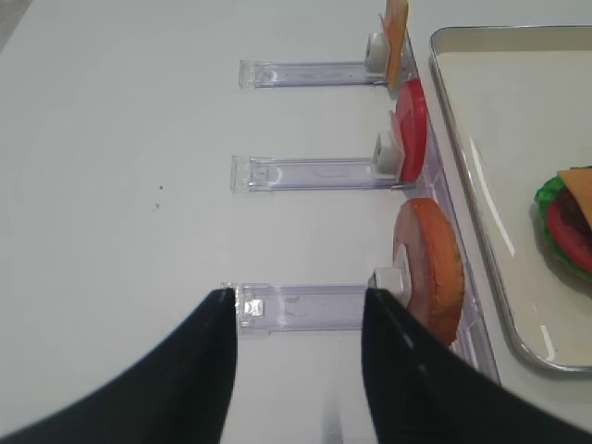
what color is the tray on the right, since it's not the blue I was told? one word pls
Cream
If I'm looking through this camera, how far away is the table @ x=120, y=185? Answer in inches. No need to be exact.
17 inches
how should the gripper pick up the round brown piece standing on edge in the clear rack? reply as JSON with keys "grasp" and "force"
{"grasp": "pinch the small white block attached to its side", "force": "gentle"}
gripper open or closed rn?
Open, fingers apart
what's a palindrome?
It's a word or phrase that reads the same forwards and backwards, like "level".
